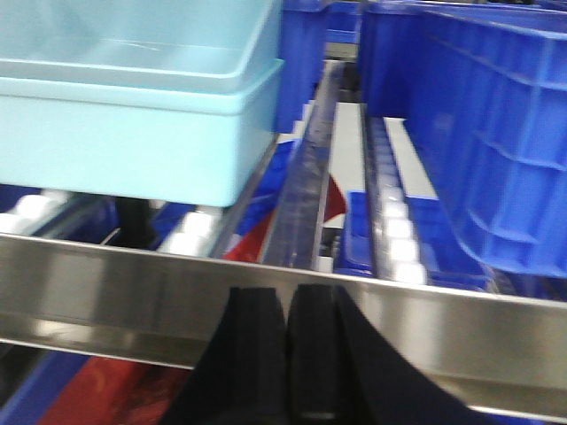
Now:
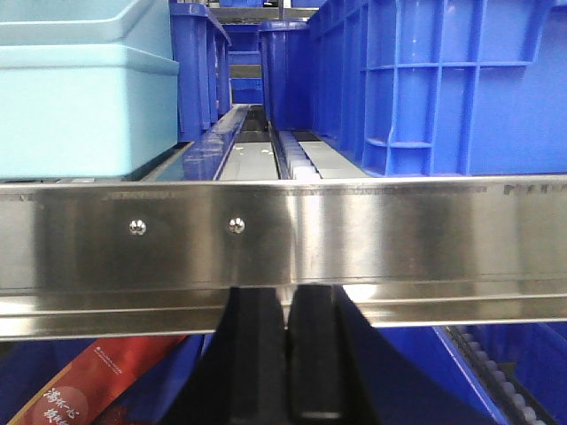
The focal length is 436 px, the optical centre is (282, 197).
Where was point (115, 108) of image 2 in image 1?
[227, 149]
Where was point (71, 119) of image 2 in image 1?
[187, 156]
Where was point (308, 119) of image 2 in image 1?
[405, 110]
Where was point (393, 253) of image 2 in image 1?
[476, 356]
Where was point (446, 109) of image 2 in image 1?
[561, 207]
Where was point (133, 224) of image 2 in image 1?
hidden
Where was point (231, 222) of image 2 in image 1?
hidden
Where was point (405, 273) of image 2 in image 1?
[483, 373]
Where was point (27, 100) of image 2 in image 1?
[151, 136]
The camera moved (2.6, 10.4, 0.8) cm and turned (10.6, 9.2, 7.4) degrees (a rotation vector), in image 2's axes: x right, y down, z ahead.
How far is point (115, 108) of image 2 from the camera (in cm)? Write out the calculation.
In image 1: (227, 149)
Lens distortion: small
Corrected for the turn = (227, 149) rotated by (-10.6, -9.2, -7.4) degrees = (153, 242)
Parallax in y = 242 − 108 = 134 px
Pixels from centre = 242 − 197 = 45 px
Depth = (focal length × move down − pixels from centre × move ahead) ÷ parallax = (436 × 10.4 − 45 × 0.8) ÷ 134 = (4534.4 − 36) ÷ 134 = 4498.4 ÷ 134 = 33.6 cm
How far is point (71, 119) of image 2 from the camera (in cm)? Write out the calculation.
In image 1: (187, 156)
Lens distortion: small
Corrected for the turn = (187, 156) rotated by (-10.6, -9.2, -7.4) degrees = (111, 255)
Parallax in y = 255 − 119 = 136 px
Pixels from centre = 255 − 197 = 58 px
Depth = (focal length × move down − pixels from centre × move ahead) ÷ parallax = (436 × 10.4 − 58 × 0.8) ÷ 136 = (4534.4 − 46.4) ÷ 136 = 4488 ÷ 136 = 33.0 cm
